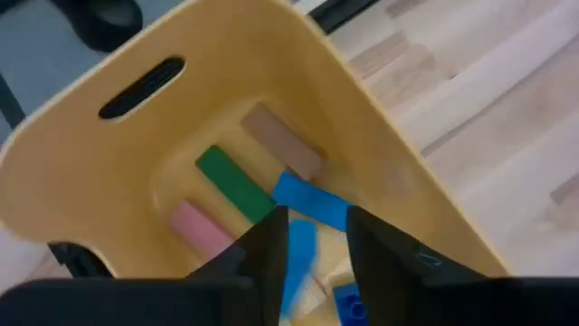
After releasing the blue block at pixel column 314, row 203, which way in the camera image should the wrist move to get to the pink bar at pixel column 192, row 223, right or left? Answer: left
When the pink bar at pixel column 192, row 223 and the blue block at pixel column 314, row 203 are slid together sideways, which edge of the pink bar at pixel column 192, row 223 makes contact, left or right? Answer: right
